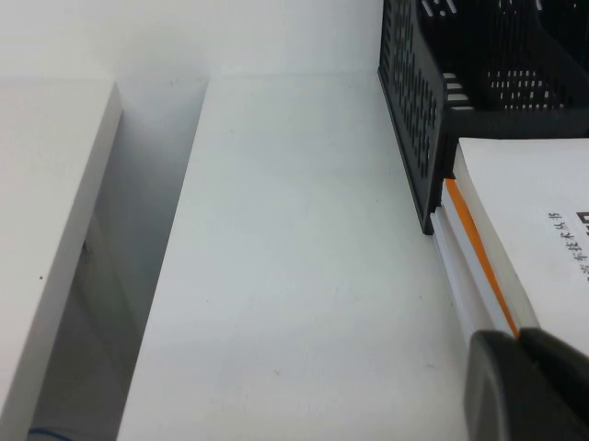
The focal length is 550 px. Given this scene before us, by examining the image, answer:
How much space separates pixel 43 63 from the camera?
23.00 inches

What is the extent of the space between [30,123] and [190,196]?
20.8 cm

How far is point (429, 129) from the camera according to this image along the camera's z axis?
0.38 meters

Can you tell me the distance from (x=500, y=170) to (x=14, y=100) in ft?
1.59

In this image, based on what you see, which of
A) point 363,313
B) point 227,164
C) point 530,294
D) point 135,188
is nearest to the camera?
point 530,294

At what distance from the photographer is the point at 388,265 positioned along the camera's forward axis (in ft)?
1.24

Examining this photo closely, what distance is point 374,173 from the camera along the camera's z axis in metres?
0.46

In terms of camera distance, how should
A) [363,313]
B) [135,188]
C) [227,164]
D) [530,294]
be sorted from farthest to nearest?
1. [135,188]
2. [227,164]
3. [363,313]
4. [530,294]

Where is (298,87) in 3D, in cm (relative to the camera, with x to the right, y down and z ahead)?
(0.8, -14.6, 57.8)

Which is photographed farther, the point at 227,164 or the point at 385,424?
the point at 227,164

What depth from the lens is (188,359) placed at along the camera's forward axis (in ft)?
1.05

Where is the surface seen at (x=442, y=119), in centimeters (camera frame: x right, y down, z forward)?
(9.1, -6.5, 33.6)

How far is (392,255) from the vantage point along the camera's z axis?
38.4 centimetres

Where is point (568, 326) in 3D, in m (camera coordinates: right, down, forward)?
(0.118, 0.042, 0.239)

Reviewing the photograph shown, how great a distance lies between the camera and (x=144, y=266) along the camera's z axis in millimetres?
780

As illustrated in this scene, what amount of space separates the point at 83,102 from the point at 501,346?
54.7 cm

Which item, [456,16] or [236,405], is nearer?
[236,405]

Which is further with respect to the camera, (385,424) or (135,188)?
(135,188)

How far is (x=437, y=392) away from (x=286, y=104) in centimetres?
33.9

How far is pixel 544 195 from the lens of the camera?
308mm

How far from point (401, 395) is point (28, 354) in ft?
0.72

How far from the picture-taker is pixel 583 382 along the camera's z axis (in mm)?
87

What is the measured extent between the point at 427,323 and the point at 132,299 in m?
0.58
